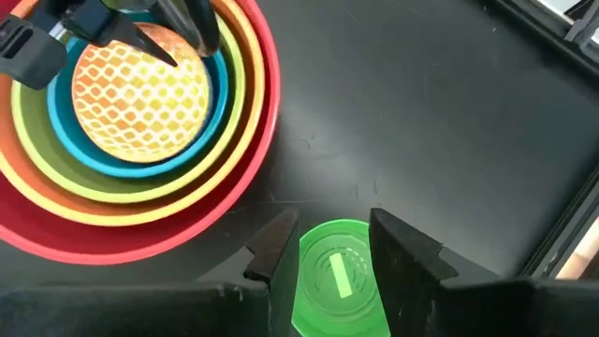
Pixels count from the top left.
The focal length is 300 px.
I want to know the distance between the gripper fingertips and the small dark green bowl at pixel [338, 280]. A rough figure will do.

9 in

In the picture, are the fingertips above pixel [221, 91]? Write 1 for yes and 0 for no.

0

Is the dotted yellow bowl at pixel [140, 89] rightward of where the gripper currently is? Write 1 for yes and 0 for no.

0

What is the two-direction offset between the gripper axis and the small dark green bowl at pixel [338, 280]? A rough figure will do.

right by 1 in, down by 6 in

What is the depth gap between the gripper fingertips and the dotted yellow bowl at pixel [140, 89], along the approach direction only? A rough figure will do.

7 in

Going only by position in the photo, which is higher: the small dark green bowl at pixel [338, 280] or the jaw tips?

the jaw tips

